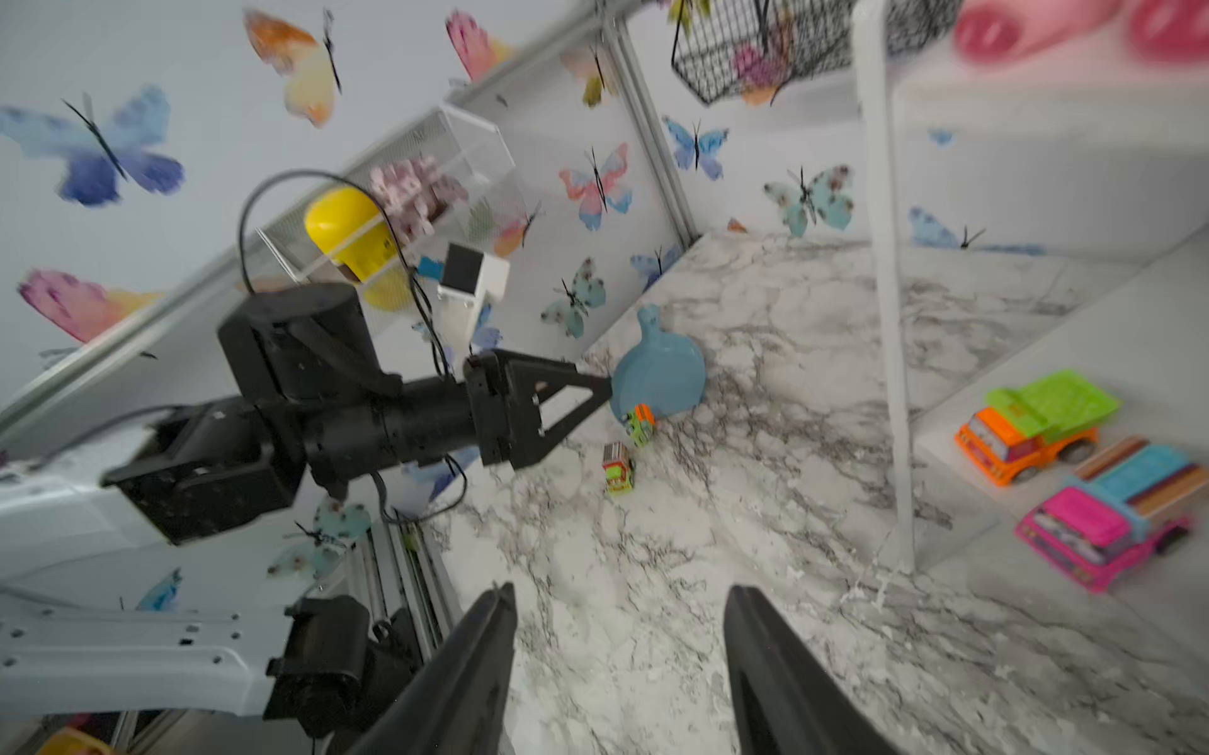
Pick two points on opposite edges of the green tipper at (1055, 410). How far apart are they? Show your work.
Actual size ≈ 2.7 cm
Edge pixels: (1046, 377), (1063, 438)
Apparent size = √((1063 − 1046)² + (438 − 377)²) = 63 px
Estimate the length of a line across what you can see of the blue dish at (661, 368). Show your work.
Actual size ≈ 12.7 cm
Edge pixels: (619, 362), (704, 362)
Apparent size = 704 − 619 = 85 px
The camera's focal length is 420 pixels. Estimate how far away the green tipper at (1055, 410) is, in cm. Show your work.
Distance from the camera = focal length × actual size / apparent size = 420 × 2.7 / 63 = 18.0 cm
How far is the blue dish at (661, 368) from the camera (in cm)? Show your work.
Distance from the camera = focal length × actual size / apparent size = 420 × 12.7 / 85 = 62.8 cm
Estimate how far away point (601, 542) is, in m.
0.48
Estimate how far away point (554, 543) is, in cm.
50.6
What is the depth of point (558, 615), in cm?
44.3
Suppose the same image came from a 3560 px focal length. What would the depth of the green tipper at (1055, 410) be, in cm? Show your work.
Distance from the camera = focal length × actual size / apparent size = 3560 × 2.7 / 63 = 152.6 cm
